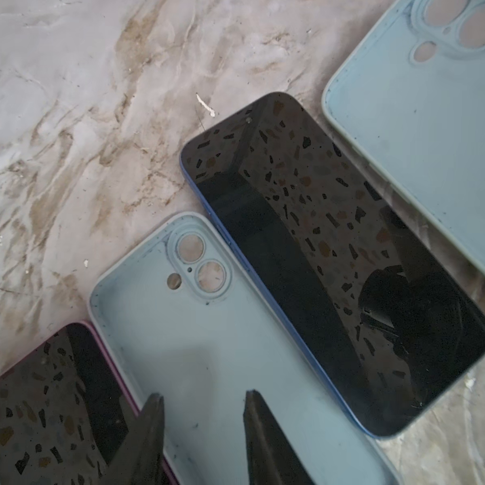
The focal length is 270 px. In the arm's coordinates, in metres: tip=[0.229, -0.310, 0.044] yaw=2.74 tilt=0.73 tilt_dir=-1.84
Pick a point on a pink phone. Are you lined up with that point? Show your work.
Pink phone: at (56, 399)
Going straight down, the gripper lands at: (210, 391)
Error right in the picture ≈ -0.073 m
Error up in the picture ≈ -0.003 m
Picture right, in the arm's axes = (cos(yaw), sin(yaw)) = (cos(2.74), sin(2.74)) = (-0.920, 0.391)
Picture up, in the arm's axes = (-sin(yaw), cos(yaw)) = (-0.391, -0.920)
Move = error right × picture right + error up × picture up = -0.073 × (-0.920, 0.391) + (-0.003) × (-0.391, -0.920) = (0.068, -0.026) m
New position = tip + move = (0.229, -0.310) + (0.068, -0.026) = (0.297, -0.336) m
Distance to move = √(0.068² + (-0.026)²) = 0.073 m
Lined up (within 0.02 m)? 0.073 ≥ 0.02, so no
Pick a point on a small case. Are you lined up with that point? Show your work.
Small case: at (206, 356)
Going straight down, the gripper lands at: (210, 391)
Error right in the picture ≈ -0.001 m
Error up in the picture ≈ 0.015 m
Picture right, in the arm's axes = (cos(yaw), sin(yaw)) = (cos(2.74), sin(2.74)) = (-0.920, 0.391)
Picture up, in the arm's axes = (-sin(yaw), cos(yaw)) = (-0.391, -0.920)
Move = error right × picture right + error up × picture up = -0.001 × (-0.920, 0.391) + 0.015 × (-0.391, -0.920) = (-0.005, -0.014) m
New position = tip + move = (0.229, -0.310) + (-0.005, -0.014) = (0.224, -0.324) m
Distance to move = √((-0.005)² + (-0.014)²) = 0.015 m
Lined up (within 0.02 m)? 0.015 < 0.02, so yes
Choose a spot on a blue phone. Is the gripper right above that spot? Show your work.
Blue phone: at (324, 260)
Going straight down, the gripper lands at: (210, 391)
Error right in the picture ≈ 0.055 m
Error up in the picture ≈ 0.055 m
Picture right, in the arm's axes = (cos(yaw), sin(yaw)) = (cos(2.74), sin(2.74)) = (-0.920, 0.391)
Picture up, in the arm's axes = (-sin(yaw), cos(yaw)) = (-0.391, -0.920)
Move = error right × picture right + error up × picture up = 0.055 × (-0.920, 0.391) + 0.055 × (-0.391, -0.920) = (-0.072, -0.029) m
New position = tip + move = (0.229, -0.310) + (-0.072, -0.029) = (0.157, -0.339) m
Distance to move = √((-0.072)² + (-0.029)²) = 0.078 m
Lined up (within 0.02 m)? 0.078 ≥ 0.02, so no
